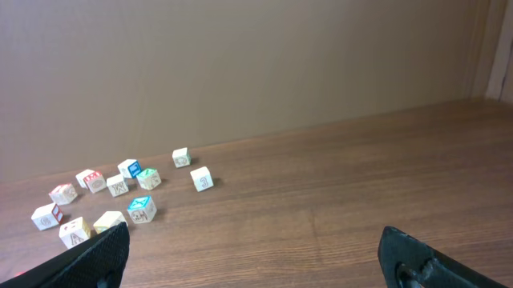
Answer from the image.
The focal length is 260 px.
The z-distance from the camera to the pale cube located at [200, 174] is 45.6 cm.
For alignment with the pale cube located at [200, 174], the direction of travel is left.
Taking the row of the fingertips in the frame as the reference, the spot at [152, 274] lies below it.
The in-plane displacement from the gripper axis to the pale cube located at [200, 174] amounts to 9.5 cm left and 16.8 cm down.
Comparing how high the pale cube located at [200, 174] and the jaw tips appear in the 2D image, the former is higher.
